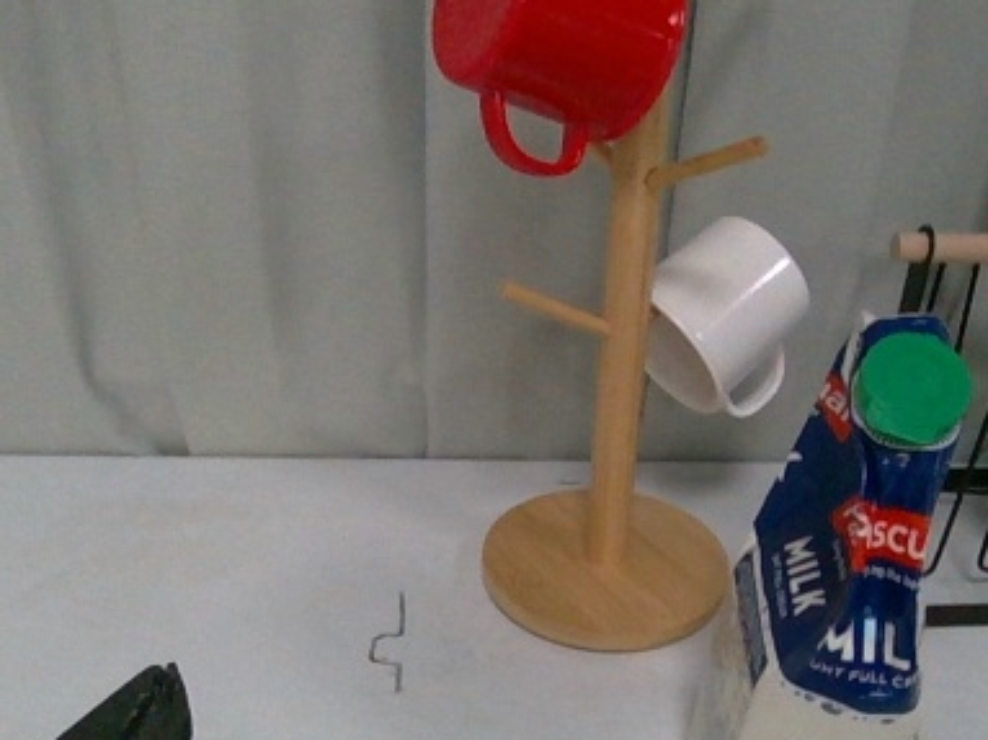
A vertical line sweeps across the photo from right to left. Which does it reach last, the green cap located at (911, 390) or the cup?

the cup

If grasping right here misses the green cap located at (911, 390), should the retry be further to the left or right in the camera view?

right

